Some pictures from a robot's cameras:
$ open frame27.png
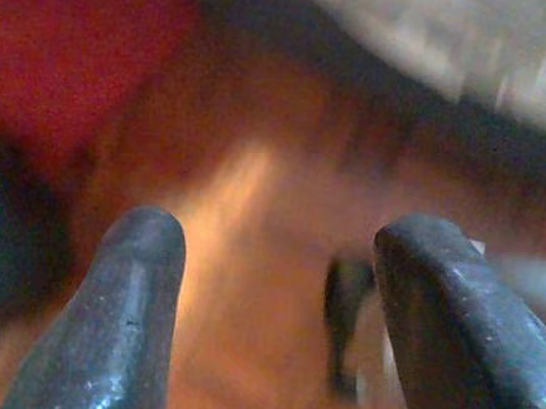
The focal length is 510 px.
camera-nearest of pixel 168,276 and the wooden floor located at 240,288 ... Pixel 168,276.
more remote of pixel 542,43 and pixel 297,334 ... Pixel 297,334.
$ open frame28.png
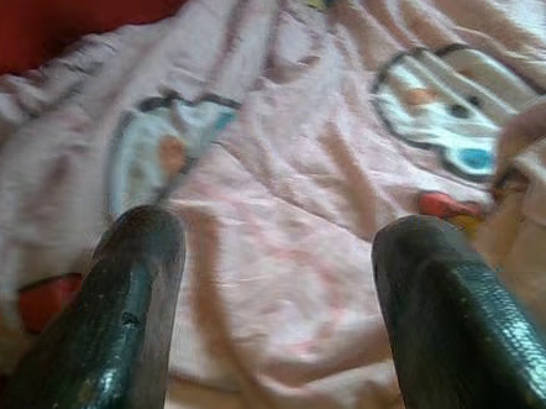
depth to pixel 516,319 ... 6.3 cm.
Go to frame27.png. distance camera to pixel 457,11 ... 42.0 cm.
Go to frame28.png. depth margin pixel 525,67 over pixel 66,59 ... 11.9 cm.
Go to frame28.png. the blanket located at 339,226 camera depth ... 39.8 cm.
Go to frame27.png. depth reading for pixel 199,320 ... 68.3 cm.
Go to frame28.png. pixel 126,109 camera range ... 39.0 cm.
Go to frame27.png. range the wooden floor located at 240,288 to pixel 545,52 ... 44.5 cm.
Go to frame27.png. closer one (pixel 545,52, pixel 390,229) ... Pixel 390,229.
